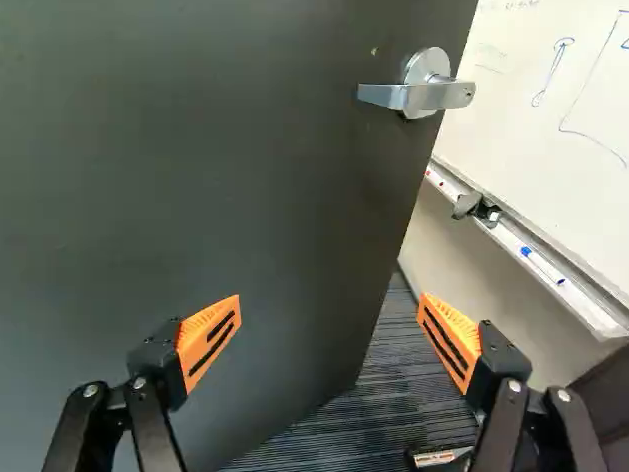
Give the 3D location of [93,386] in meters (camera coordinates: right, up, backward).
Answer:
(-0.097, -0.066, -0.102)

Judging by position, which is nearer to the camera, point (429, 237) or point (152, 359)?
point (152, 359)

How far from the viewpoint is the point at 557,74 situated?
1.722 ft

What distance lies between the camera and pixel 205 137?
0.792 ft

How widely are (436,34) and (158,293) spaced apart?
48.8 centimetres

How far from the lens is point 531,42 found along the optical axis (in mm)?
581

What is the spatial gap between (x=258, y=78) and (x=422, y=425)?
3.677 ft

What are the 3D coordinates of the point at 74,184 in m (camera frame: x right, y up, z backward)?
(-0.205, 0.044, -0.208)

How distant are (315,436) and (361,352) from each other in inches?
12.83

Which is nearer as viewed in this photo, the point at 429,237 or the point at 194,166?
the point at 194,166

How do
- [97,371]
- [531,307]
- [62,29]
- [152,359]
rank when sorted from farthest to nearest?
[531,307] → [97,371] → [62,29] → [152,359]

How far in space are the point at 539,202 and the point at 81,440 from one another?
830 mm

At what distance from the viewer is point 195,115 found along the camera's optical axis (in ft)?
0.749

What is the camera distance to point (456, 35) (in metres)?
0.323

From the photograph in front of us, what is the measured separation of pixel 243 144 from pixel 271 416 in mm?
753

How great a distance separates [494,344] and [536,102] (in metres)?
0.768

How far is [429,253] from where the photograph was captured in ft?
3.676

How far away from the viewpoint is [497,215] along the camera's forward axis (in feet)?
2.249

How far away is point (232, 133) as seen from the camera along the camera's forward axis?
25.2cm

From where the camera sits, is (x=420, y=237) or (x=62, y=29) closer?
(x=62, y=29)

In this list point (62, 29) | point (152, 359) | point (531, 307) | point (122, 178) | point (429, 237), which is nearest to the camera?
point (152, 359)

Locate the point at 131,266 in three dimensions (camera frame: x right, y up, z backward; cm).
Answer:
(-20.2, -3.4, -26.8)

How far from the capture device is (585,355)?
0.507 m
